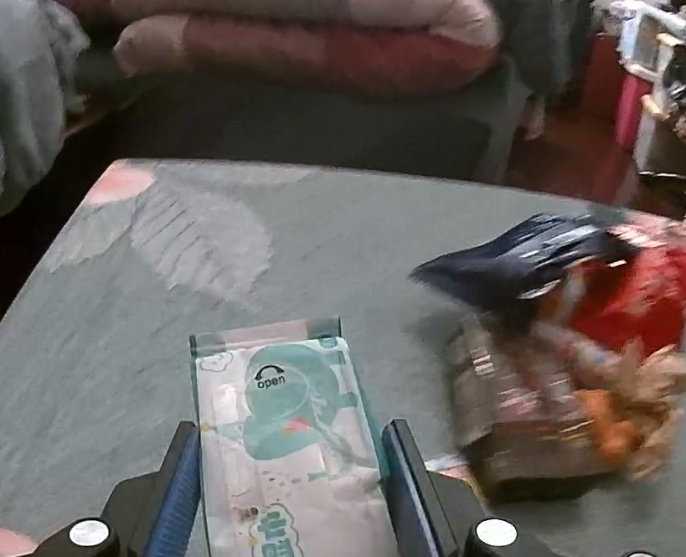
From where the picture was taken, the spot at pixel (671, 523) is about 19.2 cm away.
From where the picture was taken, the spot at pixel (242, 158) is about 70.9 cm away.
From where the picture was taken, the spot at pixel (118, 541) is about 6.6 cm away.
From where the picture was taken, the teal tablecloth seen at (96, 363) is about 23.5 cm away.
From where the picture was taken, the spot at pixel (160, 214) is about 35.0 cm away.
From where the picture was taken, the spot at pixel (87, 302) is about 27.0 cm away.
